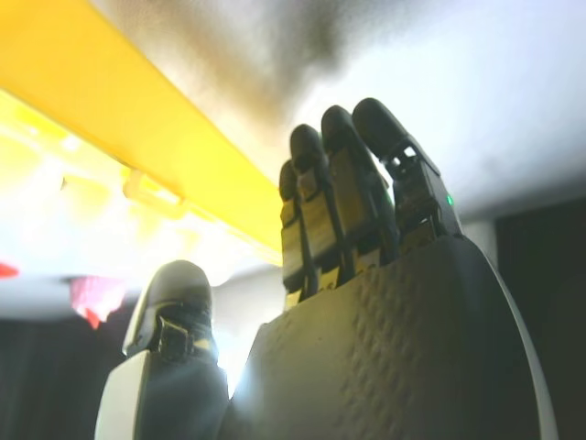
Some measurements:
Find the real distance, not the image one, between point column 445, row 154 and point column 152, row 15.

roughly 8.2 inches

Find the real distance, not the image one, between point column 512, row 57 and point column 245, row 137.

roughly 6.2 inches

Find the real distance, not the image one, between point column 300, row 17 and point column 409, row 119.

roughly 3.9 inches

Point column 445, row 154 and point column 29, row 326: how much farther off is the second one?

roughly 17.6 inches

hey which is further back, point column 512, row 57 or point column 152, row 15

point column 512, row 57

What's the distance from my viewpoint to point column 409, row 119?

roughly 7.8 inches

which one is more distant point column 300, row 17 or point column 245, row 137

point column 245, row 137

